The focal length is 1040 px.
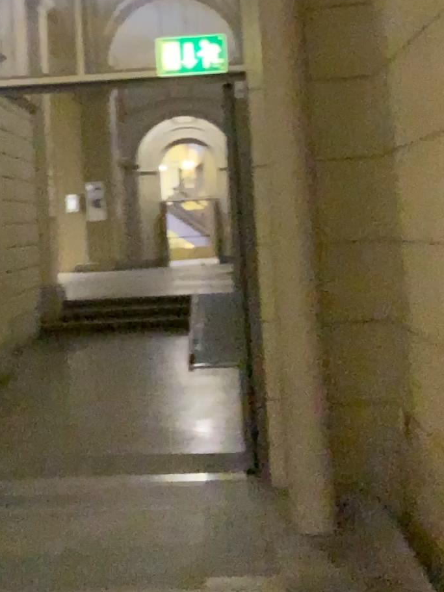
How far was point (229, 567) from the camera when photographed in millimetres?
4284

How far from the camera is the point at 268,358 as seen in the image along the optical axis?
4.71 meters

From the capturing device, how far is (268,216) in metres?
4.60

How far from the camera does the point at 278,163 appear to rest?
180 inches

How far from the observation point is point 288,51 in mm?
4588

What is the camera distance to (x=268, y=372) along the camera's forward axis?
15.5 ft

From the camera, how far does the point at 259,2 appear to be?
4534 millimetres

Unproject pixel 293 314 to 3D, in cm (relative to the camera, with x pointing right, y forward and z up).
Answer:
(31, 465, -8)

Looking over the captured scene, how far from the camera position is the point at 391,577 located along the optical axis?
13.5ft

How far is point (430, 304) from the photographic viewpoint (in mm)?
3924
